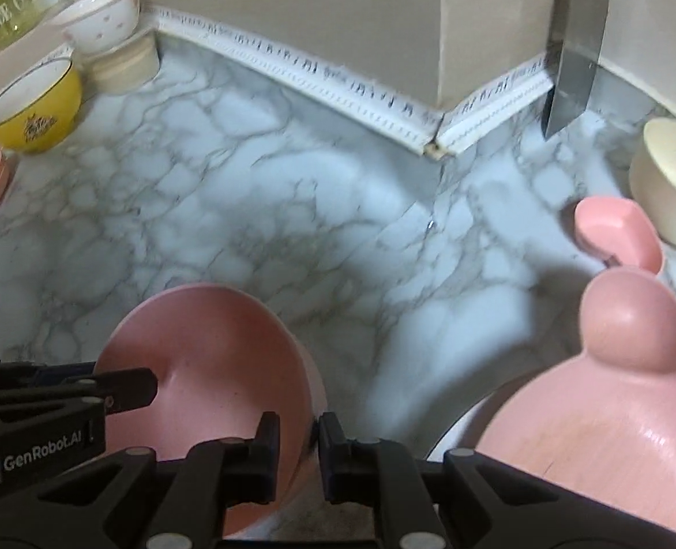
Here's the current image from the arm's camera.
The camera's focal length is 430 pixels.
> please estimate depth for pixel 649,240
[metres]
It's 0.26m away.
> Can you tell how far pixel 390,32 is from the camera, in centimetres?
I'd estimate 23cm.
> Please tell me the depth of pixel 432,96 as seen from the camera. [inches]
Close to 10in.
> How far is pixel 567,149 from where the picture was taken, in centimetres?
Maybe 34cm.
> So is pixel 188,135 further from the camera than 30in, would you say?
No.
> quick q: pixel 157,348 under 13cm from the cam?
No.
